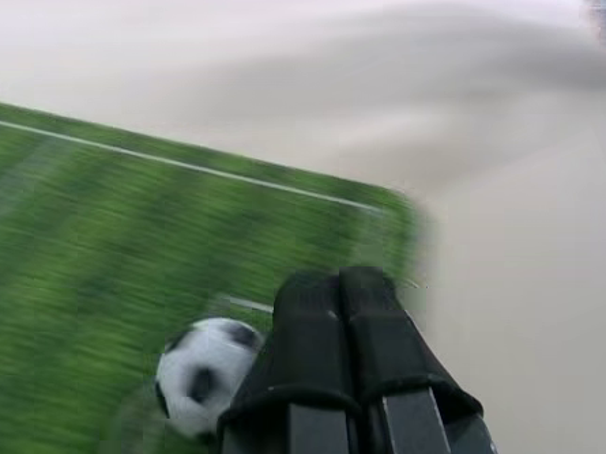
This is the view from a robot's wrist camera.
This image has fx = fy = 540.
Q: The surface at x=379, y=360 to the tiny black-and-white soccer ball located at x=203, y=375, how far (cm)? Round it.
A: Approximately 4 centimetres.
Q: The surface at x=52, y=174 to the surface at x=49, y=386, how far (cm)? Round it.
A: Approximately 8 centimetres.
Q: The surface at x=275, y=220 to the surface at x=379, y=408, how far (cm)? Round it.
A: Approximately 10 centimetres.
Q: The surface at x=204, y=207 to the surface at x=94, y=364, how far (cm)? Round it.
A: Approximately 6 centimetres.
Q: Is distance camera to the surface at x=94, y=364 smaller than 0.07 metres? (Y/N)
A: N
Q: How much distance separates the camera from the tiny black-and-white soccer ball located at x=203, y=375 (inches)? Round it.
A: Around 4 inches.
